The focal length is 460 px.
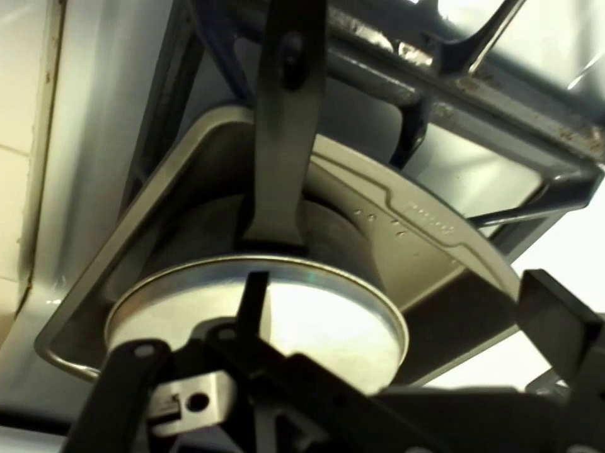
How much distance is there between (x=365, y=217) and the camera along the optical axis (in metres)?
0.259

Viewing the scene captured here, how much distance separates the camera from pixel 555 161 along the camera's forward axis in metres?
0.269

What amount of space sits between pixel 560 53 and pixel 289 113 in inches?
7.33

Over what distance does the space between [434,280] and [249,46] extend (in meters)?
0.181

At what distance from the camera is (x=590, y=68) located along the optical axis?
0.847 feet

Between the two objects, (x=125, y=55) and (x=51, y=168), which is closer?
(x=125, y=55)

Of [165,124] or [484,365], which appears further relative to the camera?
[484,365]

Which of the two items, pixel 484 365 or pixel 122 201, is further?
pixel 484 365

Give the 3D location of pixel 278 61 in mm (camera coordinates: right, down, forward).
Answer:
(-7, -50, 142)

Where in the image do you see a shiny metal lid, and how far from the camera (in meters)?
[338, 321], 0.216 meters

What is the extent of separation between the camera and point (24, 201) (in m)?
0.286

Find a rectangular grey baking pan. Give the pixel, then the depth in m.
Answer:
(434, 214), 0.206 m

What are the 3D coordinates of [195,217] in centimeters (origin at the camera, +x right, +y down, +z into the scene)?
(-5.6, -0.5, 24.1)

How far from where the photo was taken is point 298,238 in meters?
0.204

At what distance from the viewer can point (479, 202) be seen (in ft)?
1.080

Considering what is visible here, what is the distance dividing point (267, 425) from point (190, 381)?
23 millimetres

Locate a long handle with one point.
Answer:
(286, 144)

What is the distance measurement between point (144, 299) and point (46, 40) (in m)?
0.134

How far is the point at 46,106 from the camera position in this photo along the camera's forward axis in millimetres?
248

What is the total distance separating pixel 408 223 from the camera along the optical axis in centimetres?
21.2
